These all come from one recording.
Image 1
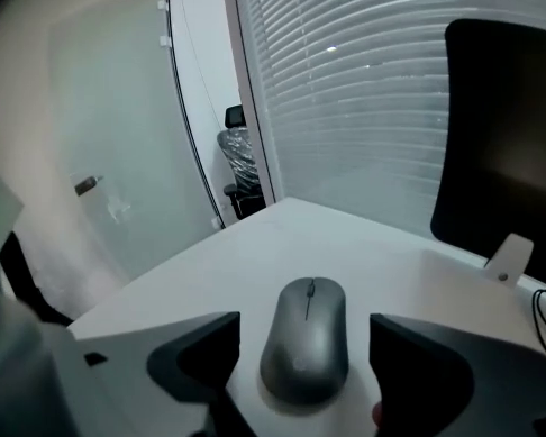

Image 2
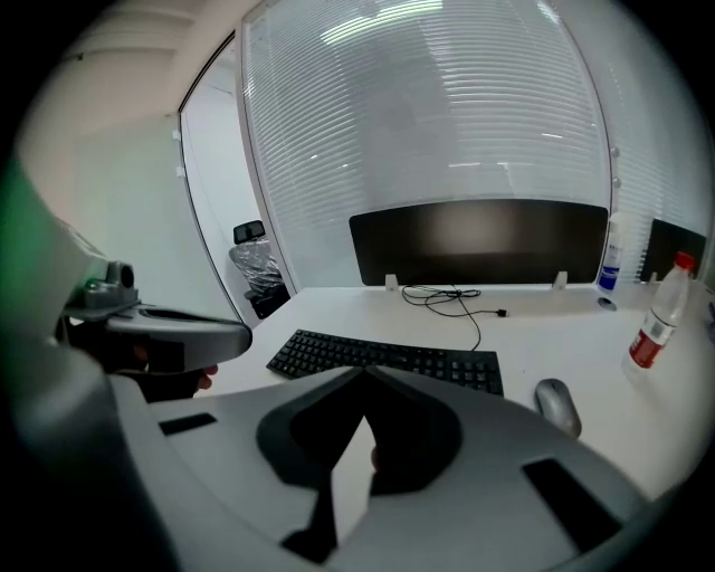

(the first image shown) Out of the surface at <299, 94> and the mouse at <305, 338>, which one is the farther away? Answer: The more distant is the surface at <299, 94>.
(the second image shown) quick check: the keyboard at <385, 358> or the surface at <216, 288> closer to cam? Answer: The keyboard at <385, 358>.
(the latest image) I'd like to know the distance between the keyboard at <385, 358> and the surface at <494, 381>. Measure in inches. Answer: I get 7 inches.
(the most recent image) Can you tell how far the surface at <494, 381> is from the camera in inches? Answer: Its depth is about 8 inches.
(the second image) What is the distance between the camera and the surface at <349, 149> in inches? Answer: 17 inches or so.
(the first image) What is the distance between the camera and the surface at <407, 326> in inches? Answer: 2 inches or so.
